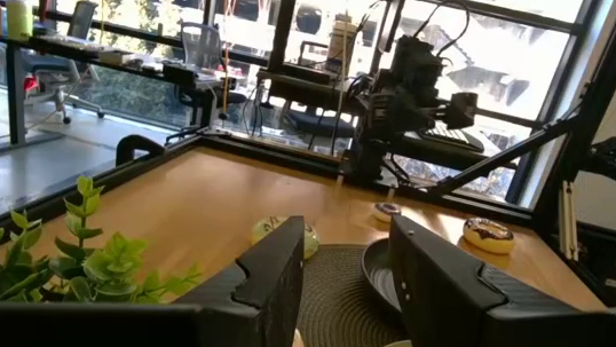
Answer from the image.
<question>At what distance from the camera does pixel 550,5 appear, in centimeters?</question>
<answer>~259.6 cm</answer>
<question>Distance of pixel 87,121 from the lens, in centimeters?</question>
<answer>~264.7 cm</answer>
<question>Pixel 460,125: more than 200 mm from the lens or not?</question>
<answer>yep</answer>
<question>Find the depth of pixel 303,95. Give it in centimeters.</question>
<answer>~105.2 cm</answer>
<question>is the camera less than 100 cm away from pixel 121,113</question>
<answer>nope</answer>
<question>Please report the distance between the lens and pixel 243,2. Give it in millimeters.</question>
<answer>~2894 mm</answer>
